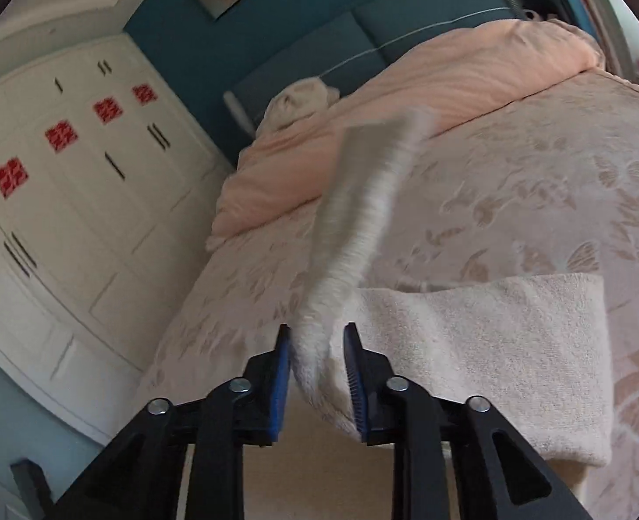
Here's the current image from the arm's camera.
Please report the distance between the lens and the surface at (182, 436).
Answer: 6.1 centimeters
Checking: how far is the surface at (443, 156) from my camera right now?
Answer: 56.0 centimeters
Which has the lower depth value, the surface at (121, 191) or the surface at (186, 69)?
Answer: the surface at (121, 191)
Which is closer: the surface at (234, 184), the surface at (309, 58)?
Answer: the surface at (234, 184)
The surface at (309, 58) is how far from the surface at (121, 191)?
Answer: 126.5 centimeters
Say the depth of the surface at (531, 313).
Answer: 21.0 centimeters
